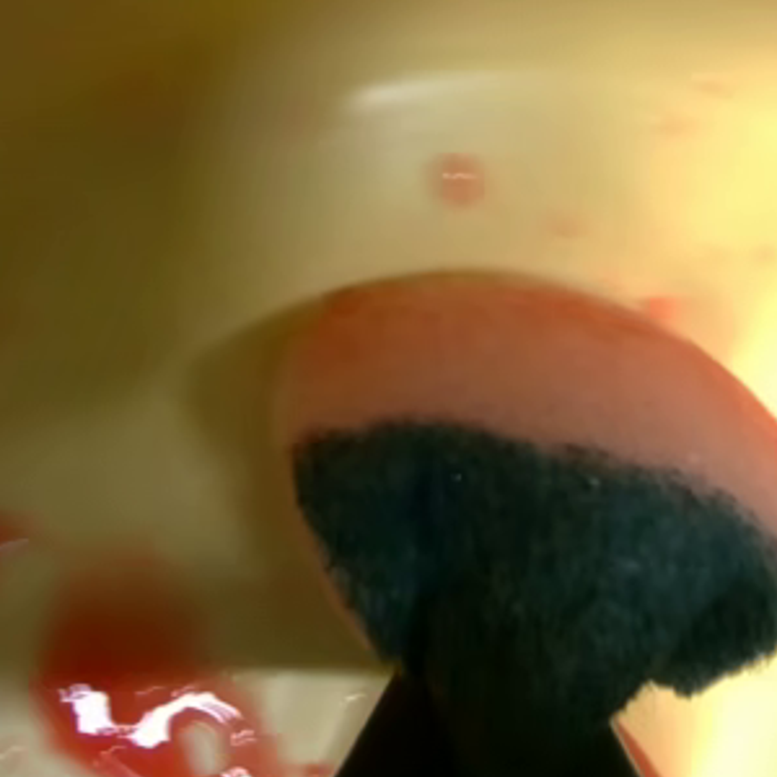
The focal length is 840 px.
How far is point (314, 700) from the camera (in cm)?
9.7
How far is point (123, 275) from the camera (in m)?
0.07
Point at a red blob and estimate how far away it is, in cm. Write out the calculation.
Position in the image: (125, 682)
Edges: (86, 765), (224, 677)
Apparent span = sqrt((224 - 86)^2 + (765 - 677)^2) = 164 px
Real span ≈ 1.8 cm
Depth = focal length * real span / apparent span = 840 * 1.8 / 164 = 9.2 cm
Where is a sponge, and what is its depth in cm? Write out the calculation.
Position in the image: (555, 495)
Edges: (431, 276), (655, 682)
Apparent span = sqrt((655 - 431)^2 + (682 - 276)^2) = 464 px
Real span ≈ 4.3 cm
Depth = focal length * real span / apparent span = 840 * 4.3 / 464 = 7.8 cm
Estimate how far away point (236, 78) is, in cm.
7.1
